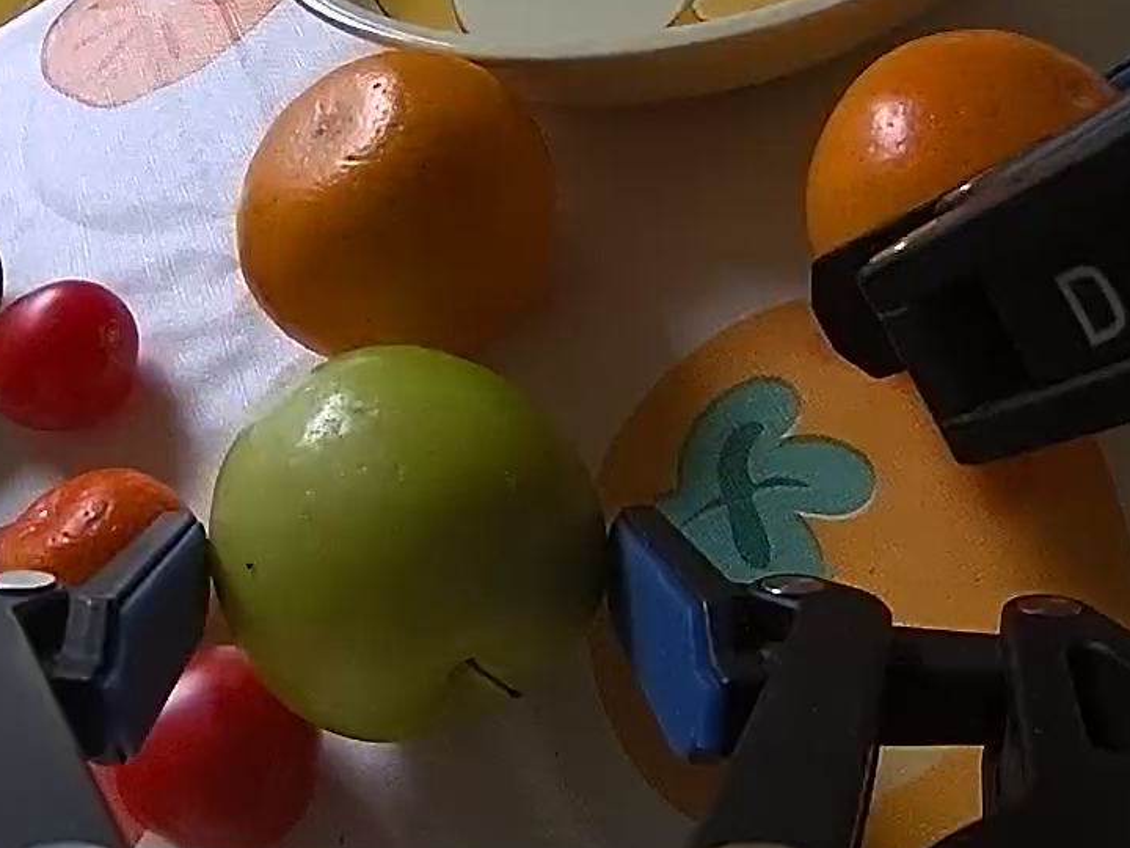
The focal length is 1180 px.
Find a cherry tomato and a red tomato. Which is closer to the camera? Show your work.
Cherry tomato: pixel (58, 354), depth ≈ 22.3 cm
Red tomato: pixel (220, 770), depth ≈ 15.6 cm
Compare the depths: 15.6 < 22.3
Closer: red tomato
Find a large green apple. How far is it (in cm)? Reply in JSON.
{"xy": [408, 537], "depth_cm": 13.3}
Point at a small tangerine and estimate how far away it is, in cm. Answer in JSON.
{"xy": [87, 519], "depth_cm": 18.2}
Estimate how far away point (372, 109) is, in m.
0.199
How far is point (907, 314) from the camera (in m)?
0.086
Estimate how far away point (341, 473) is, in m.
0.138
